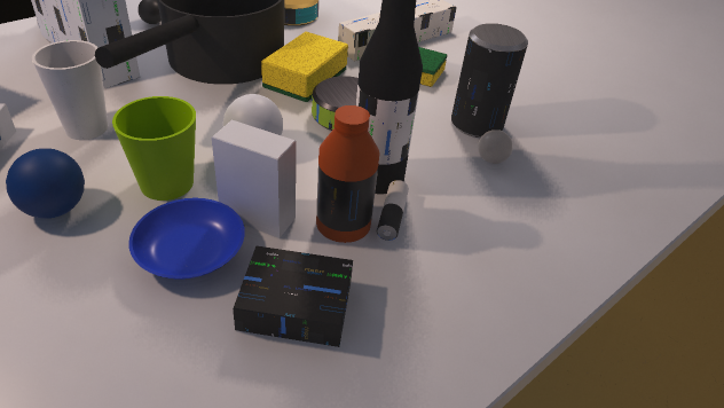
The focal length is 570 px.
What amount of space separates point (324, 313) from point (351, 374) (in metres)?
0.050

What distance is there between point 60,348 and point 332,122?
1.234ft

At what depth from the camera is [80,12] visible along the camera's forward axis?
64.7cm

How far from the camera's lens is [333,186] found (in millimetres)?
503

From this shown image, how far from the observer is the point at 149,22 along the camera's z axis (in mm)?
853

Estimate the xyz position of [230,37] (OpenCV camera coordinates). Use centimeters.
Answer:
(-16.7, -21.1, 70.5)

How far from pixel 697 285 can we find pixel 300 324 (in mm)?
1391

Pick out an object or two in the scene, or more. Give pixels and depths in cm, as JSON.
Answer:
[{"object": "bottle", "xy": [393, 72], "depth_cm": 51.1}, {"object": "bowl", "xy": [187, 237], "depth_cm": 52.9}, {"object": "box", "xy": [293, 296], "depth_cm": 45.6}]

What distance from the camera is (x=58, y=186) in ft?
1.652

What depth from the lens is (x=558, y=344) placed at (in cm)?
48.1

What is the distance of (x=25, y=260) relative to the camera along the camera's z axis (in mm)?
497

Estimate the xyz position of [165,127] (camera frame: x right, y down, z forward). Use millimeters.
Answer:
(-205, -79, 579)

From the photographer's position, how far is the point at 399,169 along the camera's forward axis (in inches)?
23.29

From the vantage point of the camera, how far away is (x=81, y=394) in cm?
40.9

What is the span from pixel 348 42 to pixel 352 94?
0.166 m
